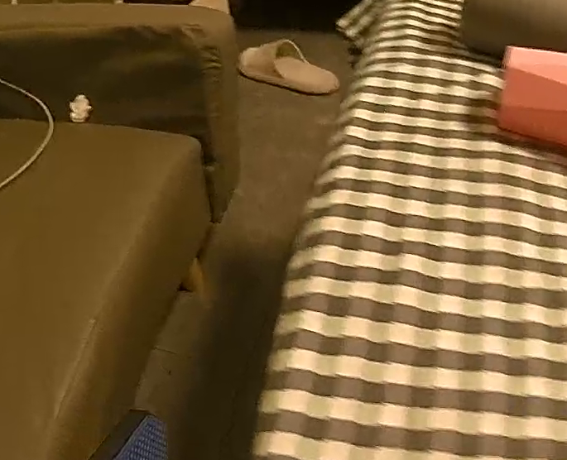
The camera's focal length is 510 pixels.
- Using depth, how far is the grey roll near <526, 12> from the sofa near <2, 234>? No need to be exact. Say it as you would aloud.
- Twenty-four inches.
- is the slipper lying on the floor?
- yes, it's on the floor
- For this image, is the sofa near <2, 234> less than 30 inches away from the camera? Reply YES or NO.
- YES.
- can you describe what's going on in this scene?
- it's a dim indoor view looking down at the gap between an olive-brown sofa and a surface covered in checkered cloth. a slipper lies on the floor in the gap, and a pink object and a grey rounded one rest on the cloth. there's a small white object and a pale cable on the sofa side.
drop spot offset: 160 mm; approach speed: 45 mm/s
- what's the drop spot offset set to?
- the drop spot offset is 160 mm.
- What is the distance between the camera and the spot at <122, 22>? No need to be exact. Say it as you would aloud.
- Twenty-four inches.
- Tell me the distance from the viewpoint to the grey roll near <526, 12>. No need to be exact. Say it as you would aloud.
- Twelve inches.
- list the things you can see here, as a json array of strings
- ["sofa", "white cable", "small white object", "slipper", "checkered cloth", "pink object", "grey rounded object", "blue and black object", "floor"]
